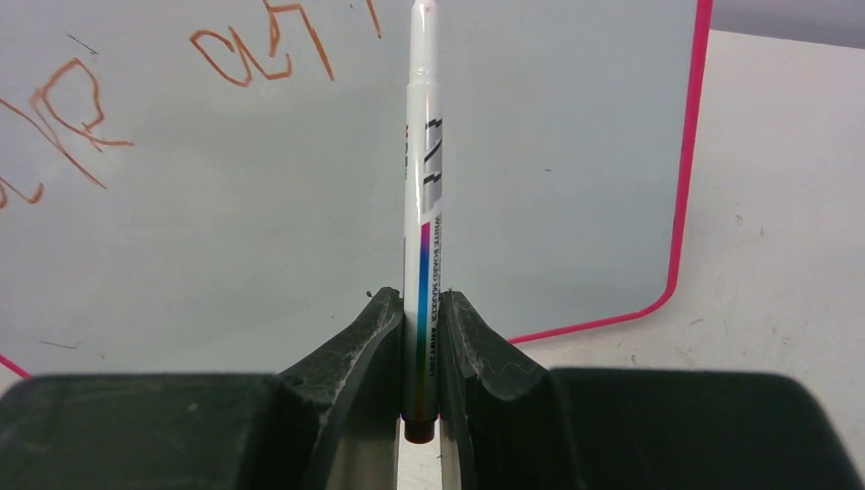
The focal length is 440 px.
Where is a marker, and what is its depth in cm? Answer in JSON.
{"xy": [421, 273], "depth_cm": 12.4}
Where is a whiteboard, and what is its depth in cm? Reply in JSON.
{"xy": [202, 116], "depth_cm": 18.9}
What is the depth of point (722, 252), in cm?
30.6
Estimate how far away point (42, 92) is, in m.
0.180
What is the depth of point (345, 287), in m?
0.251
